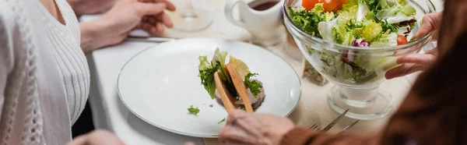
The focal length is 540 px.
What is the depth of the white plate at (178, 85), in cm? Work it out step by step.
Edges: (117, 86), (300, 86)
Actual span ≈ 34.8 cm
Apparent span = 300 - 117 = 183 px
Distance from the camera = focal length * actual span / apparent span = 540 * 34.8 / 183 = 102.7 cm
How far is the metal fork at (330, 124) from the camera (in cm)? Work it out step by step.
Edges: (309, 128), (348, 110)
Actual span ≈ 7.3 cm
Apparent span = sqrt((348 - 309)^2 + (128 - 110)^2) = 43 px
Distance from the camera = focal length * actual span / apparent span = 540 * 7.3 / 43 = 91.7 cm
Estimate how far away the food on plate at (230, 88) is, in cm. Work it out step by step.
Edges: (198, 56), (263, 100)
Actual span ≈ 13.6 cm
Apparent span = sqrt((263 - 198)^2 + (100 - 56)^2) = 78 px
Distance from the camera = focal length * actual span / apparent span = 540 * 13.6 / 78 = 94.2 cm
